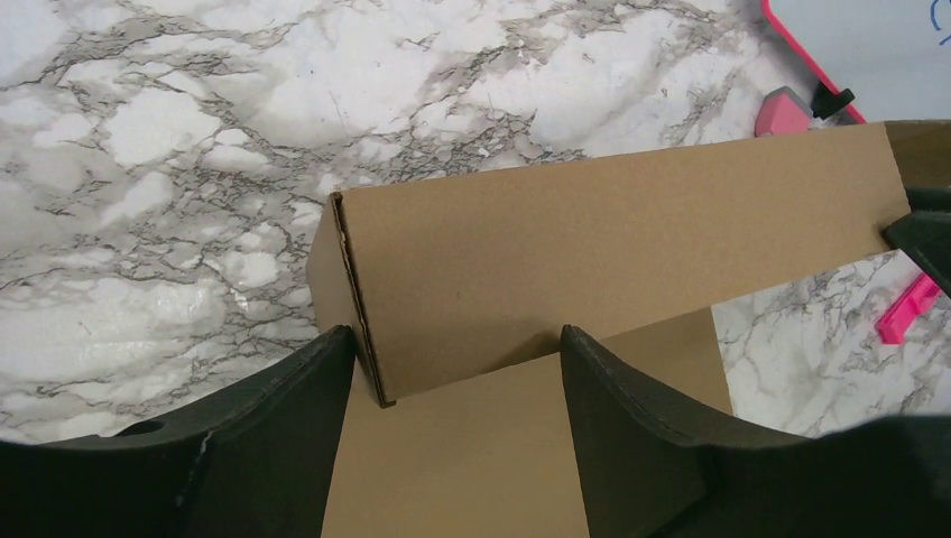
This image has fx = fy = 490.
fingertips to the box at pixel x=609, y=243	0.06 m
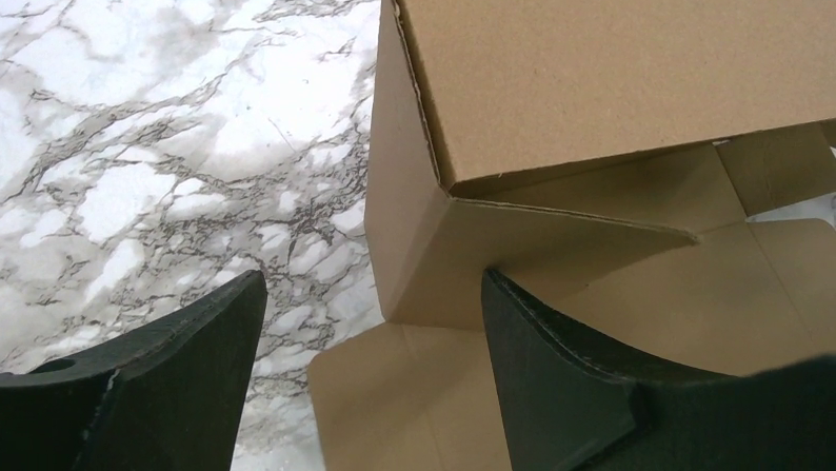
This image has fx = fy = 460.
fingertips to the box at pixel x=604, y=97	0.09 m
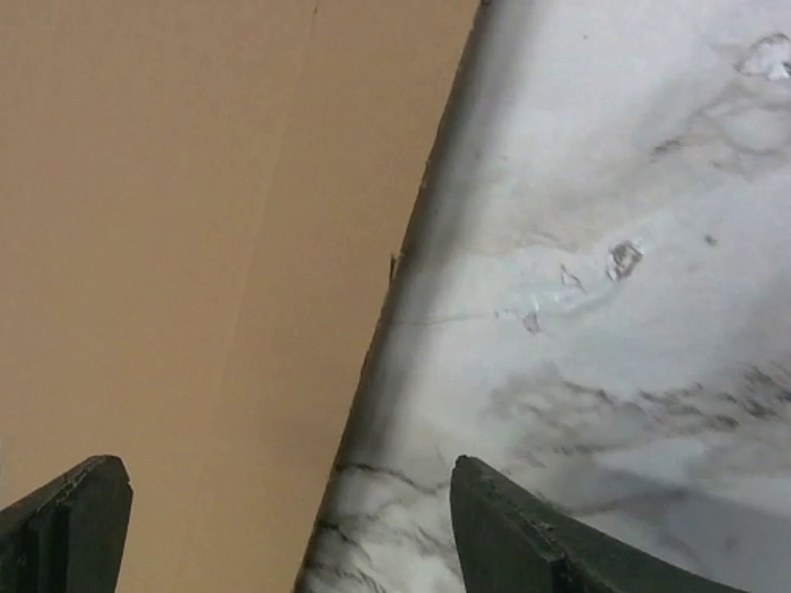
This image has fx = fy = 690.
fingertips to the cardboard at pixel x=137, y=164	0.18 m
